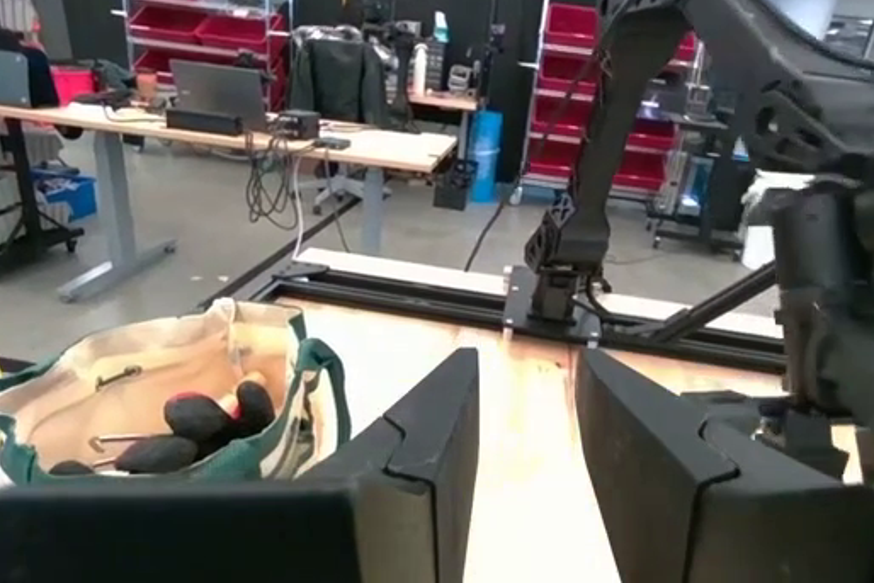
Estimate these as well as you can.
[INFO] depth to the bag at 92,395 (cm): 33.6
[INFO] Up or down in image to aim the gripper at the bag at 92,395: down
[INFO] required lateral move for the bag at 92,395: left
